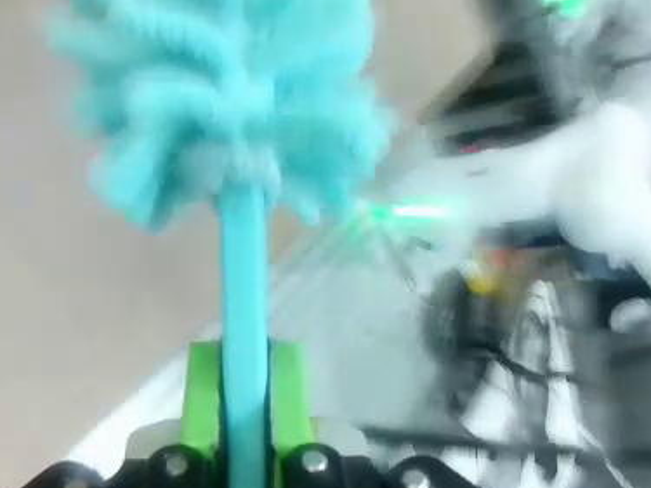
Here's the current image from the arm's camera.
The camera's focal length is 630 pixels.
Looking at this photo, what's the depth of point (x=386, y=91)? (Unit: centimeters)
78.9 cm
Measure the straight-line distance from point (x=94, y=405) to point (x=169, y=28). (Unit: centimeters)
40.7 cm
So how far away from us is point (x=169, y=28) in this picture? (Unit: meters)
0.106 m
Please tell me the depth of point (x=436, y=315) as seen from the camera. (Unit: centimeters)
110.3 cm
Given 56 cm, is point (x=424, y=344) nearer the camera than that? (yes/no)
No
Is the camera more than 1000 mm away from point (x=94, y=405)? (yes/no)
No
